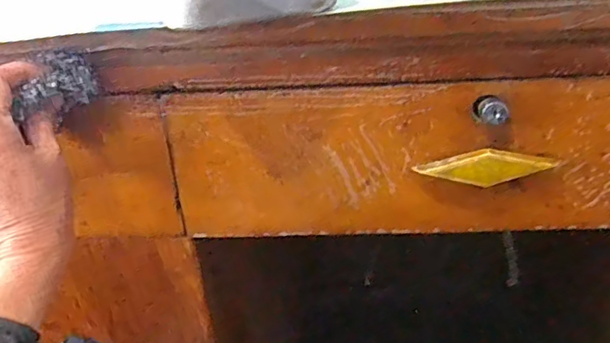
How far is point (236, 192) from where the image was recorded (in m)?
0.44

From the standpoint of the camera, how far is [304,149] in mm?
416

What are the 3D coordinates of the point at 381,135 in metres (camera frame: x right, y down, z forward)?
(0.061, -0.029, 0.401)

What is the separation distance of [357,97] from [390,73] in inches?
1.27

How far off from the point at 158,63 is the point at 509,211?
304mm

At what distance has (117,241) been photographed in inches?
18.78

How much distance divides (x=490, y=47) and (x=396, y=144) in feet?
0.33

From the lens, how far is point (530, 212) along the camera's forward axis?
0.42 meters

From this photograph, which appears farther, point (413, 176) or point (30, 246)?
point (413, 176)

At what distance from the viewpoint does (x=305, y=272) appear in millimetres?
1030

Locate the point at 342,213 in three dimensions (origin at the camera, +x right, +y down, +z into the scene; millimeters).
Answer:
(33, 34, 436)

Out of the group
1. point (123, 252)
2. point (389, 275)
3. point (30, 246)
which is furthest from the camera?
point (389, 275)

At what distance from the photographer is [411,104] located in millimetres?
385

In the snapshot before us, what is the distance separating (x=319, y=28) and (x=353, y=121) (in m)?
0.08

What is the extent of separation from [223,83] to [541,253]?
26.55 inches

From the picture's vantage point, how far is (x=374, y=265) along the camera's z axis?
102.1cm

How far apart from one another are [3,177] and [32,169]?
1.8cm

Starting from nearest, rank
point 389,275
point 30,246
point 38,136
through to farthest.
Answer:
point 30,246 → point 38,136 → point 389,275

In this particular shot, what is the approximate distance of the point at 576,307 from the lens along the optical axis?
84.2 centimetres

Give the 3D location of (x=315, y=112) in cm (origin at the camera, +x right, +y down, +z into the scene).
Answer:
(0.9, -4.7, 40.0)

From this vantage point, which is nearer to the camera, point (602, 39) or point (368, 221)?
point (602, 39)

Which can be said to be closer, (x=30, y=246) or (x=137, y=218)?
(x=30, y=246)

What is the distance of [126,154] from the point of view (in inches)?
17.07
